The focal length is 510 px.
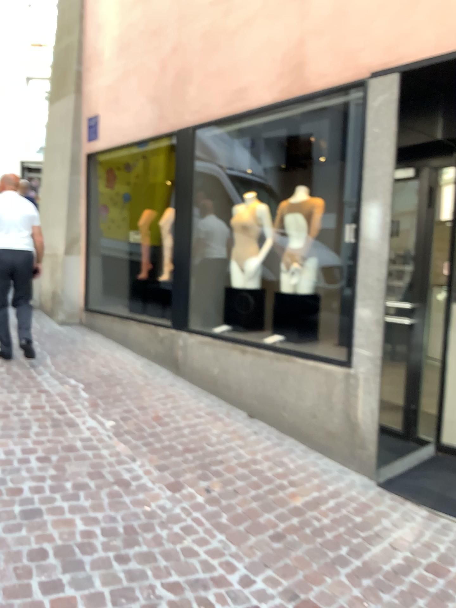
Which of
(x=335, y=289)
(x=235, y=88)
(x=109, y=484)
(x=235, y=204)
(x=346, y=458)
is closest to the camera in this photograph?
(x=109, y=484)

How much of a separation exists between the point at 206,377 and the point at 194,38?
2937mm

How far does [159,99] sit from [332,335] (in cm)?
273

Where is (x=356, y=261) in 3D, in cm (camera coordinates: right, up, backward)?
(84, 27, -338)

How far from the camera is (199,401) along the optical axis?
4191 mm

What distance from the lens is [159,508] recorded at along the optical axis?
2650 mm

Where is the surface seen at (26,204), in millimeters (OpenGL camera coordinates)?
(-1804, 871, -4566)

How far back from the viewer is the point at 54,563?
214cm

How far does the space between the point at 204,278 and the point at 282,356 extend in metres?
1.36

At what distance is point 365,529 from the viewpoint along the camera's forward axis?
2.68 metres

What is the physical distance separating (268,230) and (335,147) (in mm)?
908

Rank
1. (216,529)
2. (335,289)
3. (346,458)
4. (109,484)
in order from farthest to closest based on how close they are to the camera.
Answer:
(335,289)
(346,458)
(109,484)
(216,529)

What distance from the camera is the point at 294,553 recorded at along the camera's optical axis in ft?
8.00

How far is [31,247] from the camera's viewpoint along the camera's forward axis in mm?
4582

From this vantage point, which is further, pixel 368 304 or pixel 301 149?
pixel 301 149

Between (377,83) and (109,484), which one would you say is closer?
(109,484)

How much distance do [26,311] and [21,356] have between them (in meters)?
0.41

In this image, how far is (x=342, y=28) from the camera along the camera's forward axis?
333cm

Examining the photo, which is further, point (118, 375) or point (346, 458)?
point (118, 375)

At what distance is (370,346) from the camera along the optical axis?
3266 millimetres

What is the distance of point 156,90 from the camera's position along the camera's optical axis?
193 inches

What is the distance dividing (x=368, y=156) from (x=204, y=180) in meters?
1.94

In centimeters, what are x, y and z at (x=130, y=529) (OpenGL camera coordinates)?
(-47, -108, -244)
